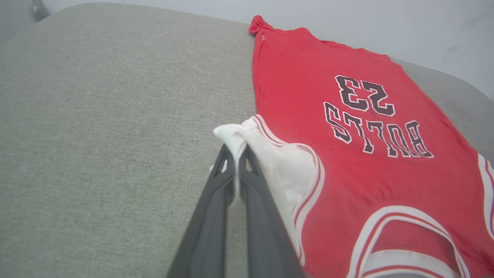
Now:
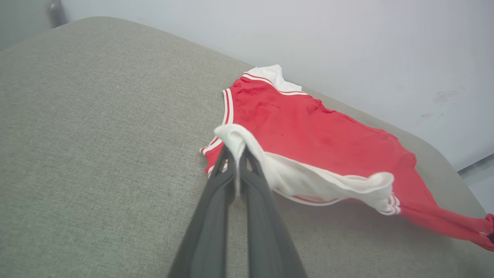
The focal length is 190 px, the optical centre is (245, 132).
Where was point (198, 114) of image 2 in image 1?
[189, 78]
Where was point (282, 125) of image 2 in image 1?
[286, 76]
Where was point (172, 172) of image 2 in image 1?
[168, 140]
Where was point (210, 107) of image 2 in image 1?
[203, 69]
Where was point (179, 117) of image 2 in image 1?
[169, 84]
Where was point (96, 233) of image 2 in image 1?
[95, 211]
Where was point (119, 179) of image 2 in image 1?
[112, 154]
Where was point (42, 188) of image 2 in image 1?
[35, 175]
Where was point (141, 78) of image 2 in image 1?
[124, 52]
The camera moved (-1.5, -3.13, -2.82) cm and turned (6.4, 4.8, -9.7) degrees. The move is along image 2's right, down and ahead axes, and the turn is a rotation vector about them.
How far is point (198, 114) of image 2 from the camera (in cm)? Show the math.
Same point in image 1: (189, 78)
Lens distortion: small
Corrected for the turn = (189, 78) rotated by (-6.4, -4.8, 9.7) degrees = (181, 89)
Shift in y = 89 − 114 = -25 px
Pixels from centre = 89 − 132 = -43 px
Depth = (focal length × move down − pixels from centre × move ahead) / shift = (190 × (-3.13) − (-43) × (-2.82)) / (-25) = (-594.7 − 121.26) / (-25) = -715.96 / (-25) = 28.6 cm
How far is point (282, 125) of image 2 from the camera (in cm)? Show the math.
Same point in image 1: (286, 76)
Lens distortion: small
Corrected for the turn = (286, 76) rotated by (-6.4, -4.8, 9.7) degrees = (276, 105)
Shift in y = 105 − 125 = -20 px
Pixels from centre = 105 − 132 = -27 px
Depth = (focal length × move down − pixels from centre × move ahead) / shift = (190 × (-3.13) − (-27) × (-2.82)) / (-20) = (-594.7 − 76.14) / (-20) = -670.84 / (-20) = 33.5 cm
